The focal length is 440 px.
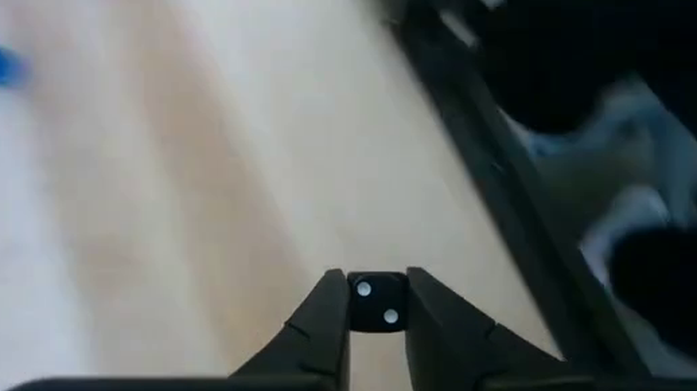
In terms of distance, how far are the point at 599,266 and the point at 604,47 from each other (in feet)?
0.235

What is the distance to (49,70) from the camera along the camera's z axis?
0.527 feet

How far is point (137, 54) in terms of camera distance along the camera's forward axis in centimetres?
15.9

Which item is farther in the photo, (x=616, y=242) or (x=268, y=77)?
(x=268, y=77)

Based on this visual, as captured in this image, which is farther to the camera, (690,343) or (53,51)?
(53,51)

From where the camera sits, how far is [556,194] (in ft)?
0.442

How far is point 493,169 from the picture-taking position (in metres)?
0.139

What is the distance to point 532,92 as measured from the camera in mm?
143

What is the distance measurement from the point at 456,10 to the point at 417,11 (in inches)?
0.52

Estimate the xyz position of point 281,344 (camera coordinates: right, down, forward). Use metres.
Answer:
(-0.010, 0.023, 0.066)

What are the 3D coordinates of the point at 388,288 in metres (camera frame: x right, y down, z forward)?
(0.008, 0.020, 0.093)

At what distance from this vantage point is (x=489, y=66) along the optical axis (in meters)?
0.145

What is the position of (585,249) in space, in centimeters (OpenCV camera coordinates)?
(7.1, 1.6, 13.0)

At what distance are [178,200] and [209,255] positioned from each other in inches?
0.87

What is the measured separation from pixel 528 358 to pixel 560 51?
0.117 meters

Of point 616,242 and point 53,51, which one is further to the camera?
point 53,51

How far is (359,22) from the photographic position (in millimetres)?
155

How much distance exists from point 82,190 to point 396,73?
0.378ft

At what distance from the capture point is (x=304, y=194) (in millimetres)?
142

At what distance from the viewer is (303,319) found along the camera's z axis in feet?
0.249

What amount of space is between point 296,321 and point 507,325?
80 mm
